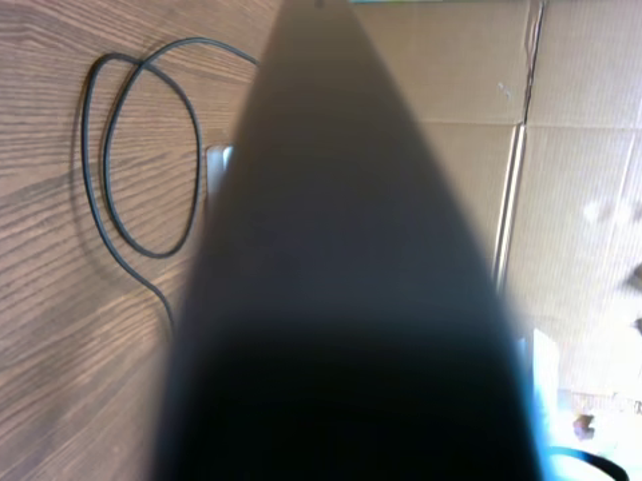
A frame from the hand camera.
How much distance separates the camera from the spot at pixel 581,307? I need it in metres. I'd estimate 0.90 m.
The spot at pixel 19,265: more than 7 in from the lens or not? Yes
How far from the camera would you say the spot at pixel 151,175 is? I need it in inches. The depth is 16 in.
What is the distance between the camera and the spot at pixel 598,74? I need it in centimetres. It's about 78 cm away.
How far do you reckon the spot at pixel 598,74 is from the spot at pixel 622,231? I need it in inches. About 12 in, straight-line.
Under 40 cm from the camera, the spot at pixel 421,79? No
